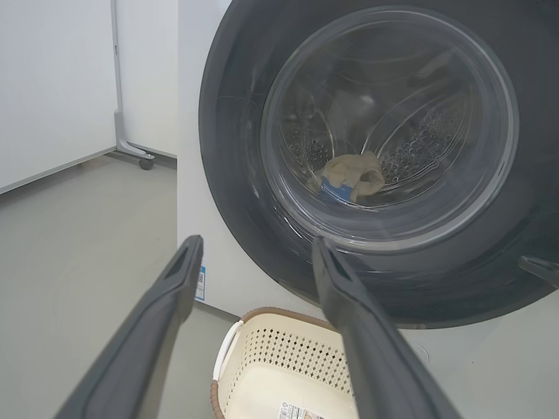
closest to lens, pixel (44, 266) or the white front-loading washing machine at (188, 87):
The white front-loading washing machine at (188, 87).
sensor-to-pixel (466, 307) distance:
36.2 centimeters.
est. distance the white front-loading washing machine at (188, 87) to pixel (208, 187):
16.7 centimeters.
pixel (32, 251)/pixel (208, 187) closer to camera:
Pixel (208, 187).
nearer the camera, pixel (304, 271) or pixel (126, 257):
Pixel (304, 271).
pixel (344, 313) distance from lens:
8.0 centimeters.
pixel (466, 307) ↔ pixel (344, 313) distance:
36.4 centimeters.
